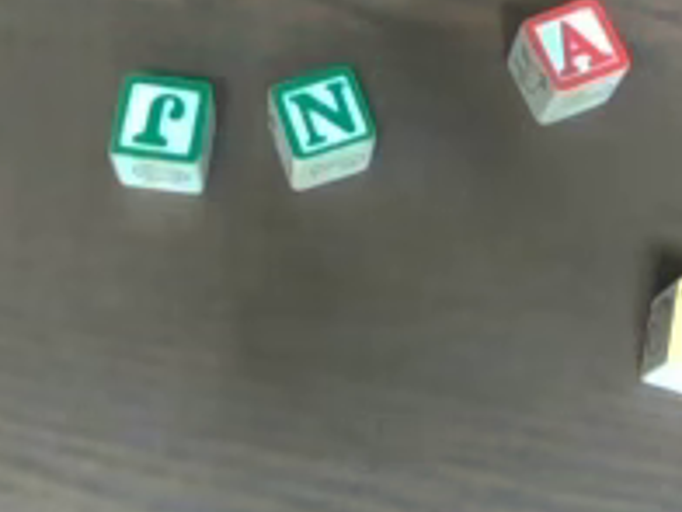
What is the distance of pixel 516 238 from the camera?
0.40 metres

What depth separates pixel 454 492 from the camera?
373 millimetres

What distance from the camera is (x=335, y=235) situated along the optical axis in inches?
15.54

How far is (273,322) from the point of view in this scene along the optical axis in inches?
15.15

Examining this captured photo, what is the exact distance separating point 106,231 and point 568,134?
169 millimetres

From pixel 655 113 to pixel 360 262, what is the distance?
0.407 ft

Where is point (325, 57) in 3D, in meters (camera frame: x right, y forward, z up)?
(-0.006, 0.413, 0.074)

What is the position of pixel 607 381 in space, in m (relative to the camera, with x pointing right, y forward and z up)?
(0.089, 0.386, -0.041)

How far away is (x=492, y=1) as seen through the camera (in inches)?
16.66

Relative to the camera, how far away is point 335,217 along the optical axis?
39.6cm

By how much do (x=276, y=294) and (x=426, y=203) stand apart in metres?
0.06

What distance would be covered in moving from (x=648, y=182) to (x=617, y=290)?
0.140 ft

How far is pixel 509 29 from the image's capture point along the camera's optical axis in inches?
16.56

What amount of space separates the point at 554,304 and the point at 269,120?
11.9 cm

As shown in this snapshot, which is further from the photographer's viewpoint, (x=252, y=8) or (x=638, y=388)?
(x=252, y=8)

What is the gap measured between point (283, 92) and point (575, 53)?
0.10 meters

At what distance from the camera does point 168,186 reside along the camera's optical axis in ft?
1.27

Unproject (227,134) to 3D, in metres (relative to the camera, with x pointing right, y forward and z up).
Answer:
(-0.040, 0.403, 0.044)

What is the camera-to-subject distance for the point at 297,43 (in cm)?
41.4
